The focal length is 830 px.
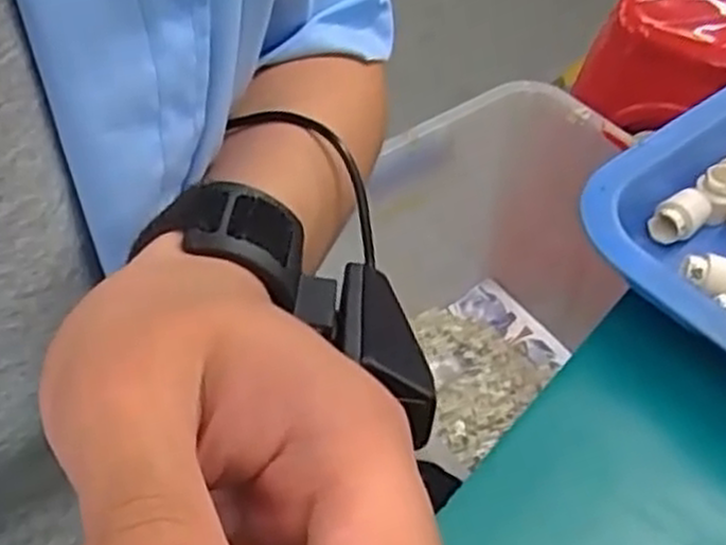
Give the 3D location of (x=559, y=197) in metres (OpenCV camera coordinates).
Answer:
(0.263, -0.101, 1.143)

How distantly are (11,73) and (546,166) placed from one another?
1016 millimetres

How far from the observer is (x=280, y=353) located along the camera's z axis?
152mm

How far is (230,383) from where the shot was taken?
0.495ft

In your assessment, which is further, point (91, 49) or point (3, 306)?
point (3, 306)

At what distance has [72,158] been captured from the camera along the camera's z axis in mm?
230

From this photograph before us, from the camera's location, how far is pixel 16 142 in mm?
213

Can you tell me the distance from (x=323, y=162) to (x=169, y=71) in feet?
0.24

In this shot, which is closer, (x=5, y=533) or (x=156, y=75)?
(x=156, y=75)

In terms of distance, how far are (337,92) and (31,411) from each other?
183 millimetres

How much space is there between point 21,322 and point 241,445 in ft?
0.41

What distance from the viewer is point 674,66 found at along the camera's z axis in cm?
115.0

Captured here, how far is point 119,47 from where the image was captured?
8.89 inches

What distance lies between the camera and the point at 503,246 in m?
1.21

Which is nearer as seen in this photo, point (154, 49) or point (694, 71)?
point (154, 49)

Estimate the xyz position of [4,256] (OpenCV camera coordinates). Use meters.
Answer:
(-0.102, -0.005, 0.230)

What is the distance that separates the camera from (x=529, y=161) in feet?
3.88

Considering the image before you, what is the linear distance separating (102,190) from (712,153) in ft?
1.12

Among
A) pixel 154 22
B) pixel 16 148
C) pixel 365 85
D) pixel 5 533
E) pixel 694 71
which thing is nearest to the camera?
pixel 16 148

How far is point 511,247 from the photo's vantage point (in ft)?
3.95

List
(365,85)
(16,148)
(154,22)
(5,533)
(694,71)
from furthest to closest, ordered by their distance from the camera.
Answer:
(694,71)
(365,85)
(5,533)
(154,22)
(16,148)

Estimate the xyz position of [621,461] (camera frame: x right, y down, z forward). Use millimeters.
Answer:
(108, 79, 356)
